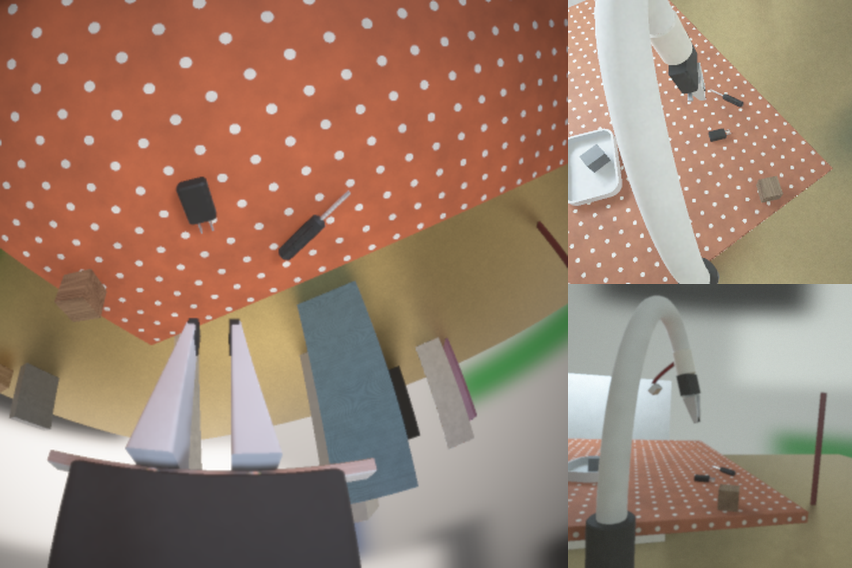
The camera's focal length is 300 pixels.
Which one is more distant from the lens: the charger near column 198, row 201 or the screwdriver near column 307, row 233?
screwdriver
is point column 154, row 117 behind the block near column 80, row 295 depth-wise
No
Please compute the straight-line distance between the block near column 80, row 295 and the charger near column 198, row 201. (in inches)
7.4
